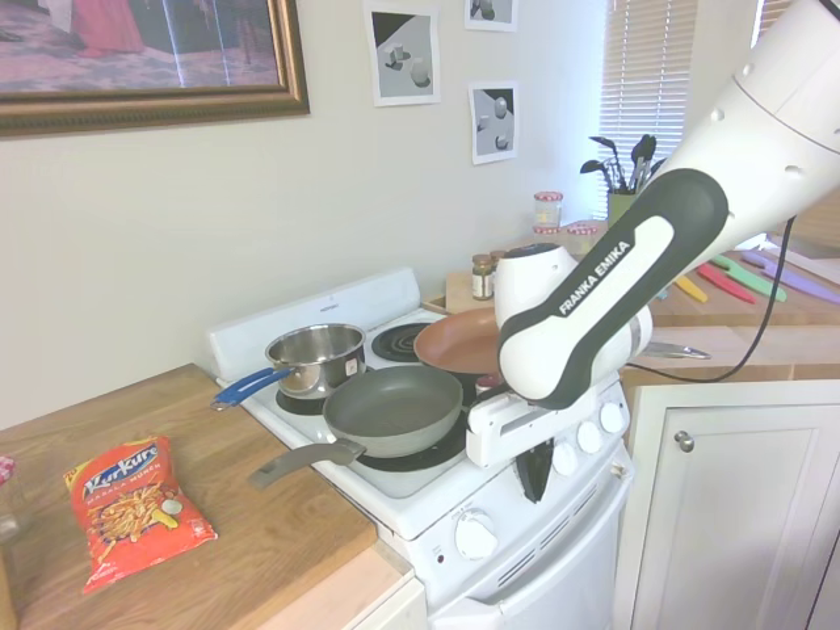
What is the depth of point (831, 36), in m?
0.30
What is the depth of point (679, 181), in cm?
36.4
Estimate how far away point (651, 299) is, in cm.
40.4
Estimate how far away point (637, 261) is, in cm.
39.1
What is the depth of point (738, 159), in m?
0.35
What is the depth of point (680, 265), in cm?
37.5
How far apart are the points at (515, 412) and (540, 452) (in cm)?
9.4
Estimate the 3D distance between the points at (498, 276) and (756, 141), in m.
0.29
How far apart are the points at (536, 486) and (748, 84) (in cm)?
51.3
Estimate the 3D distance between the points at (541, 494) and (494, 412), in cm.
17.7
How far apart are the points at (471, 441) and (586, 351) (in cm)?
23.1
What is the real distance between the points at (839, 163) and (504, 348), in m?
0.28
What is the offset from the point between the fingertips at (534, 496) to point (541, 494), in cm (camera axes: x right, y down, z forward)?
0.6, -0.8, -1.1
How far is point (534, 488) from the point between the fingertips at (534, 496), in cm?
2.9
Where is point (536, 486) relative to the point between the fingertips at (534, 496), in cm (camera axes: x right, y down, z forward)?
-0.3, -2.2, -2.2
